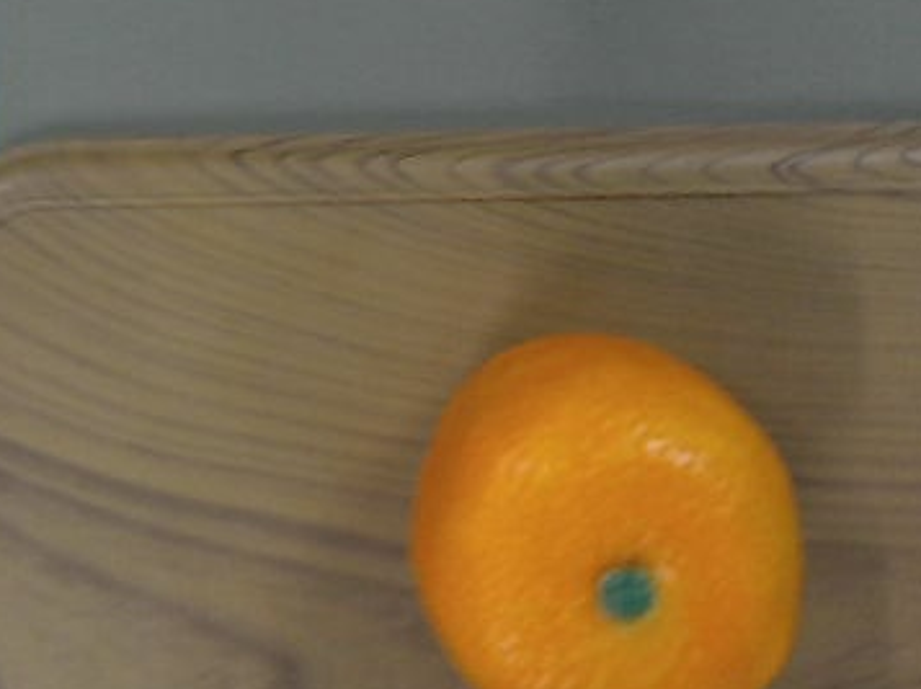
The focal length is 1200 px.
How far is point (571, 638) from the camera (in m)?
0.20
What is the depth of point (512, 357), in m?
0.23
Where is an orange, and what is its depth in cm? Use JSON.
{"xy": [607, 548], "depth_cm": 20.6}
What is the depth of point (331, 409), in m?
0.26
